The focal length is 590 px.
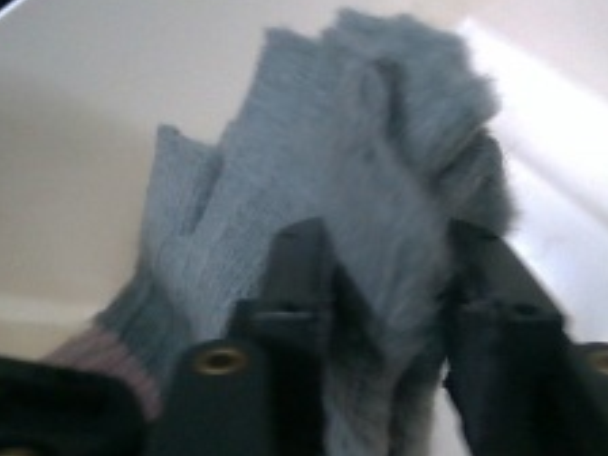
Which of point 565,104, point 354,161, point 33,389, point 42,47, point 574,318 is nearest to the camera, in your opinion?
point 354,161

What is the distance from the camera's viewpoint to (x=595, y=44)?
239 millimetres

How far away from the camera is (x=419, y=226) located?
9.2 cm

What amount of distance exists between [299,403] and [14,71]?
15.0cm

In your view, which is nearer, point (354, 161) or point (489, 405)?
point (489, 405)

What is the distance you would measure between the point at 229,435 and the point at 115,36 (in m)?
0.163

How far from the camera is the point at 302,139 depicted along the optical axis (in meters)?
0.115

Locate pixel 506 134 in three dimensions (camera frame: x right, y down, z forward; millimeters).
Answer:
(91, -42, 263)

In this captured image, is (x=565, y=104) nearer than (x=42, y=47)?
No

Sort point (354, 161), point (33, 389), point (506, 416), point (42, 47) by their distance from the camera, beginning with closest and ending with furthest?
point (506, 416), point (354, 161), point (33, 389), point (42, 47)

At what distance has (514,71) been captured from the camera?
27.7cm

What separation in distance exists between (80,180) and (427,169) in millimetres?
151

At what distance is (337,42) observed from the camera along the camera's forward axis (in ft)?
0.396

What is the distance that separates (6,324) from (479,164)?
0.655 feet

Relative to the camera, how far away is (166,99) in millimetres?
215

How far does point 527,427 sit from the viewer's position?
7.4 cm

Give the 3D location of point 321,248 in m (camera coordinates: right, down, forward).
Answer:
(0.003, 0.003, 0.093)

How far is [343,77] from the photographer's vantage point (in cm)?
11.3

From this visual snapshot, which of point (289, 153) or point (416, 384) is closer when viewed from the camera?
point (416, 384)

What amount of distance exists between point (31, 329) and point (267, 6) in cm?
15.8

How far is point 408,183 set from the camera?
9.6cm

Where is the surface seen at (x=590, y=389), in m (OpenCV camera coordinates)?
(0.031, 0.018, 0.062)

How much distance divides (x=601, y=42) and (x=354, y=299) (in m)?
0.200
